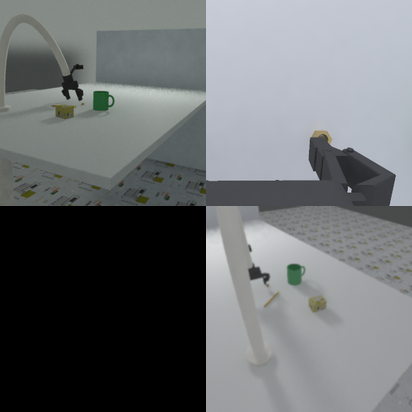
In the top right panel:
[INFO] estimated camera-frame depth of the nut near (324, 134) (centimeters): 19.2
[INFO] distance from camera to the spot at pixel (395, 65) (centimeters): 22.6
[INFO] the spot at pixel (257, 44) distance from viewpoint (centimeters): 18.3
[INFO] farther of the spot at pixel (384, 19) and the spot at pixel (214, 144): spot at pixel (384, 19)
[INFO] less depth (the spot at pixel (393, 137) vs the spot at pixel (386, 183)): spot at pixel (386, 183)
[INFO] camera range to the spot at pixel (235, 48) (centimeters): 17.6
